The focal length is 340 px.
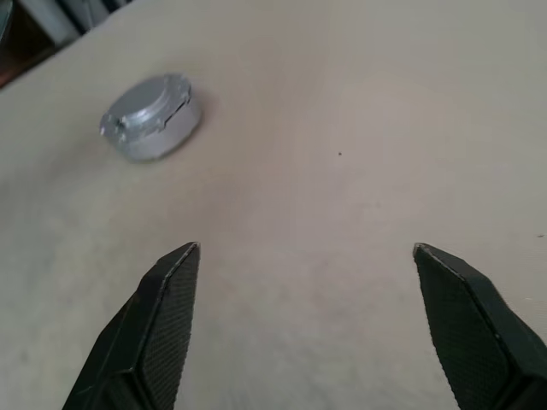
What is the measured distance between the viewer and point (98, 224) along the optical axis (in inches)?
10.74

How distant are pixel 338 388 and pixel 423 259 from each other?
8.0 cm

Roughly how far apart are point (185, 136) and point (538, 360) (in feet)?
0.908

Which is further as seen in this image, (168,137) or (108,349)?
(168,137)

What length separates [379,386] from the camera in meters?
0.136

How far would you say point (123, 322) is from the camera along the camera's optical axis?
69mm

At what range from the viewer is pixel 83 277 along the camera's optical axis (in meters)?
0.244

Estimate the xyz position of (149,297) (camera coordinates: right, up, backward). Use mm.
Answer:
(-27, -21, -74)

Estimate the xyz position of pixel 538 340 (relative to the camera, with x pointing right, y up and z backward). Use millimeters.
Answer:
(53, -27, -65)

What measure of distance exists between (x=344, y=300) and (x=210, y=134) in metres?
0.187

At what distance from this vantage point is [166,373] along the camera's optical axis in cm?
7.2

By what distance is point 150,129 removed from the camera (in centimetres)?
27.4

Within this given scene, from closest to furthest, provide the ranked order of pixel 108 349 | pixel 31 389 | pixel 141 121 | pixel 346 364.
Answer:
pixel 108 349, pixel 346 364, pixel 31 389, pixel 141 121

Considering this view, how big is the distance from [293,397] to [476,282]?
0.106 m

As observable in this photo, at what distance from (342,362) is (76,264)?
0.210 metres

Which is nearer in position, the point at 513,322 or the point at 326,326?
the point at 513,322

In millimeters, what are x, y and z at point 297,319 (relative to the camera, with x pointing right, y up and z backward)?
(14, -59, -170)

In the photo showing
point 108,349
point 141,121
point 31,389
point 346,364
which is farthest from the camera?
point 141,121

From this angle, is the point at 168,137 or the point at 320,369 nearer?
the point at 320,369

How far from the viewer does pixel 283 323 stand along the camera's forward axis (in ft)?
0.562

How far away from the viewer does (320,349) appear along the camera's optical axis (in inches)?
6.18

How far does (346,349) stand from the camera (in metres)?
0.151

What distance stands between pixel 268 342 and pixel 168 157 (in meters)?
0.188
